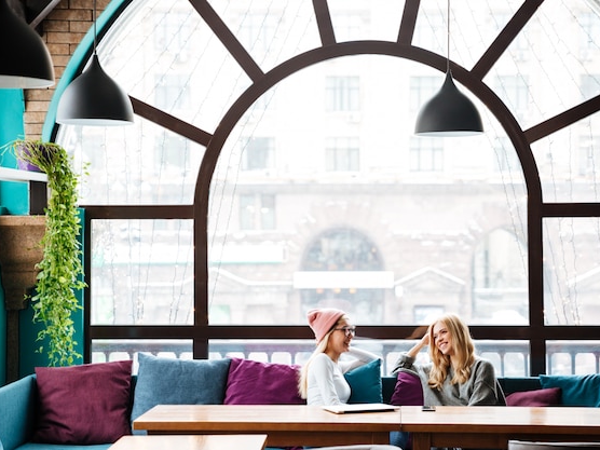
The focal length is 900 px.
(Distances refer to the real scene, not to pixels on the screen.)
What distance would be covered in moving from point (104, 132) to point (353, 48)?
1839 mm

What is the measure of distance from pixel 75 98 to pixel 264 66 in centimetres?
199

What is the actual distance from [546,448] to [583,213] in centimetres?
309

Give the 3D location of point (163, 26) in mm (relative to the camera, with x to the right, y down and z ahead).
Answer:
(-960, -1396, 6342)

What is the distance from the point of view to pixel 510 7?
619 cm

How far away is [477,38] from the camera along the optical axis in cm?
620

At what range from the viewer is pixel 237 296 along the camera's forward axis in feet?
20.6

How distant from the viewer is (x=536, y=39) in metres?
6.20

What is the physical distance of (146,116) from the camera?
629 cm

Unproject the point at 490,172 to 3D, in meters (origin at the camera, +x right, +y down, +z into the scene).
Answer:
(1.31, -0.36, 6.17)

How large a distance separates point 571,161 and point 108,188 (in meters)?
3.21

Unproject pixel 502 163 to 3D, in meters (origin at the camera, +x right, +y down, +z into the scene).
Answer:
(1.39, -0.42, 6.17)

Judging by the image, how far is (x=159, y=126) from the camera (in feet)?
20.7

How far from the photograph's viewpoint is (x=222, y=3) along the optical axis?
6.32 meters

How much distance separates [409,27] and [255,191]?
5.08 feet

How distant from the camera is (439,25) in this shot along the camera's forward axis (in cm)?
621

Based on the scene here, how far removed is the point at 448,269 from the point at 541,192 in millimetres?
816

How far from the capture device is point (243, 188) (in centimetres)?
626
